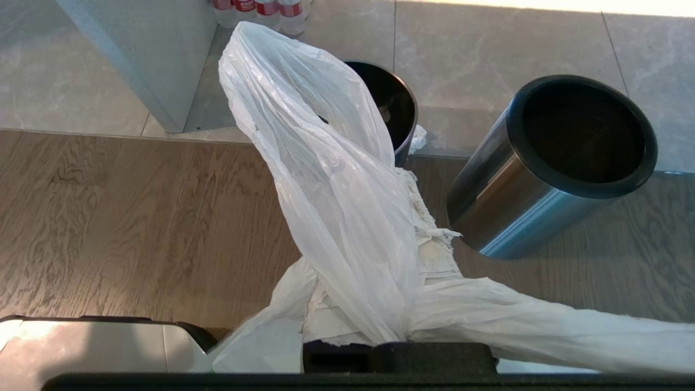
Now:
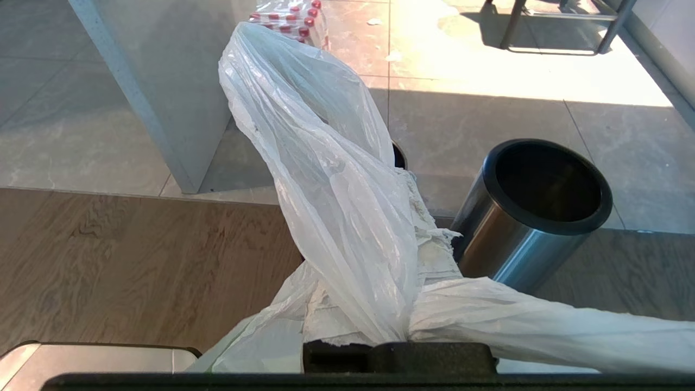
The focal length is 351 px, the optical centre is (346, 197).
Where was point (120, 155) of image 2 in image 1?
[92, 87]
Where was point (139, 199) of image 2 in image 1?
[120, 140]
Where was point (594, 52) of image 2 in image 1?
out of view
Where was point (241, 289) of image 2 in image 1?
[237, 238]
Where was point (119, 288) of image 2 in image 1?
[110, 238]
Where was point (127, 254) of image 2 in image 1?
[114, 202]
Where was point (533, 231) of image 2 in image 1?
[556, 191]
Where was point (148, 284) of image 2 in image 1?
[139, 234]
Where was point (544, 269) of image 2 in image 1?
[563, 225]
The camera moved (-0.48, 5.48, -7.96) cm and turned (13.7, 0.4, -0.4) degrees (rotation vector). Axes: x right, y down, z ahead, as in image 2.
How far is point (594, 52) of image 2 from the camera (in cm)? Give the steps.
Same point in image 1: out of view, so can't triangulate
Depth ≈ 144.7 cm
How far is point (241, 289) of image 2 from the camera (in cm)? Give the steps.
Same point in image 1: (237, 238)
Lens distortion: small
Without the rotation = (237, 238) rotated by (-13.7, -0.4, 0.4) degrees = (227, 327)
Shift in y = 327 − 289 = 38 px
Pixels from centre = 327 − 197 = 130 px
Depth = (focal length × move down − pixels from centre × move ahead) ÷ shift = (351 × 5.48 − 130 × (-7.96)) ÷ 38 = (1923.48 − (-1034.8)) ÷ 38 = 2958.28 ÷ 38 = 77.8 cm
